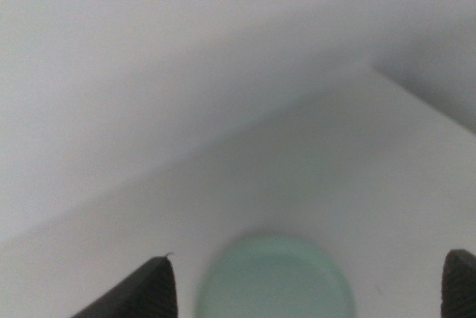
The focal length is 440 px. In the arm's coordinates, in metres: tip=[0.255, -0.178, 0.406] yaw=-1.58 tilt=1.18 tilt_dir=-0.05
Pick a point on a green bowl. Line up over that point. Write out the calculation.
Green bowl: pixel (274, 296)
Spot straight below the gripper: below the picture
Gap right in the picture ≈ 0.001 m
Gap up in the picture ≈ 0.218 m
Picture right, in the arm's axes = (cos(yaw), sin(yaw)) = (cos(-1.58), sin(-1.58)) = (-0.009, -1.000)
Picture up, in the arm's axes = (-sin(yaw), cos(yaw)) = (1.000, -0.009)
Move = gap right × picture right + gap up × picture up = 0.001 × (-0.009, -1.000) + 0.218 × (1.000, -0.009) = (0.218, -0.003) m
New position = tip + move = (0.255, -0.178) + (0.218, -0.003) = (0.473, -0.181) m
Distance to move = √(0.218² + (-0.003)²) = 0.218 m
Lined up before the move (within 0.02 m)? 0.218 ≥ 0.02, so no
